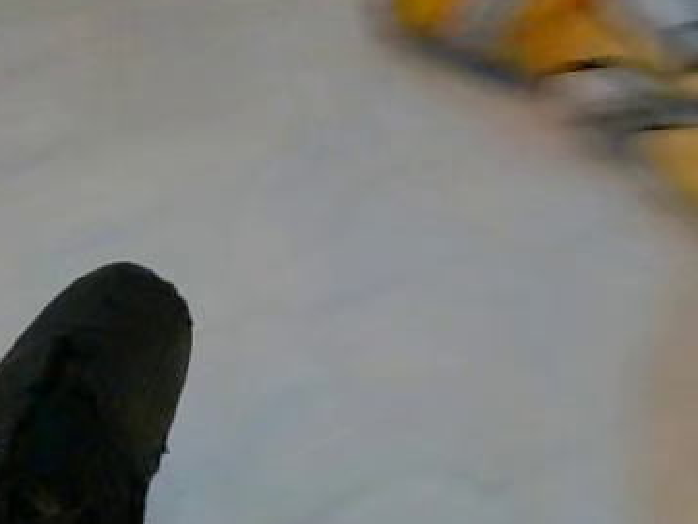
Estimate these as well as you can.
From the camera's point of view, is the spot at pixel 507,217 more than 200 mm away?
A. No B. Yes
B.

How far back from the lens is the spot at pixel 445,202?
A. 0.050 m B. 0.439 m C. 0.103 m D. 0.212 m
B.

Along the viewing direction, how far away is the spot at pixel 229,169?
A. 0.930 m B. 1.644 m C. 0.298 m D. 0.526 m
D.

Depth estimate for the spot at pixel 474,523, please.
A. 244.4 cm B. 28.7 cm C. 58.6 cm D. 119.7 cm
B.

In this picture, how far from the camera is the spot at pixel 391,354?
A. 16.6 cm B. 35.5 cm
B.

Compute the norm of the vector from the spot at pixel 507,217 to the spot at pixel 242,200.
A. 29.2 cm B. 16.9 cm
B.

